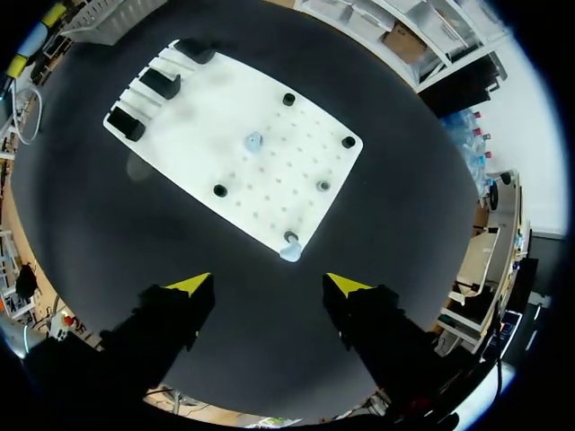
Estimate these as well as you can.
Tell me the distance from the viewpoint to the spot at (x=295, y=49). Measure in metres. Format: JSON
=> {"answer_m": 0.191}
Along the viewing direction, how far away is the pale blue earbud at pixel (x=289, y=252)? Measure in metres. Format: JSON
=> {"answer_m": 0.158}
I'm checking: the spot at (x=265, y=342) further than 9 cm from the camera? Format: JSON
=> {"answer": true}
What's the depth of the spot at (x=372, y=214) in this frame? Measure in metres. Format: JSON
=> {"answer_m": 0.209}
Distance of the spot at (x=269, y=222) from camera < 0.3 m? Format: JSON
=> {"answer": true}
